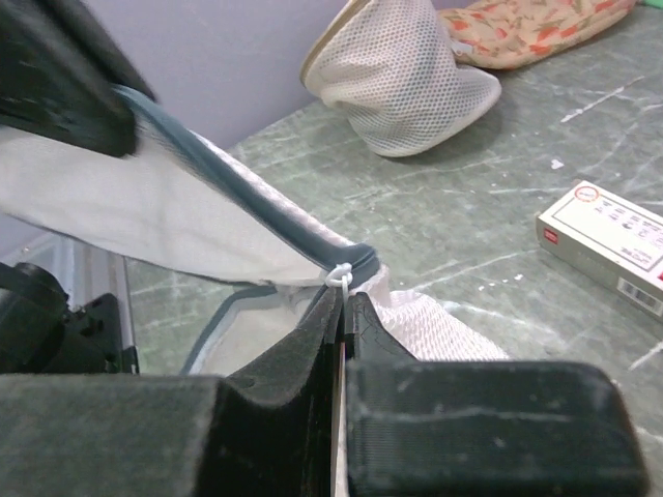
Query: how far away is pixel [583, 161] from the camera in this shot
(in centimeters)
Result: 40.2 cm
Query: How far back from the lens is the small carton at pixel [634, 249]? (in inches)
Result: 11.5 in
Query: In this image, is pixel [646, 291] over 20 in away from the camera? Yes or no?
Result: no
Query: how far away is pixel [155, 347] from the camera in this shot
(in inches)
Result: 17.2 in
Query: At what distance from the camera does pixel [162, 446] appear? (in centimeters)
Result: 3.1 cm
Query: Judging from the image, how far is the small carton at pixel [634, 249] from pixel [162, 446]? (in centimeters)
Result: 34.3 cm
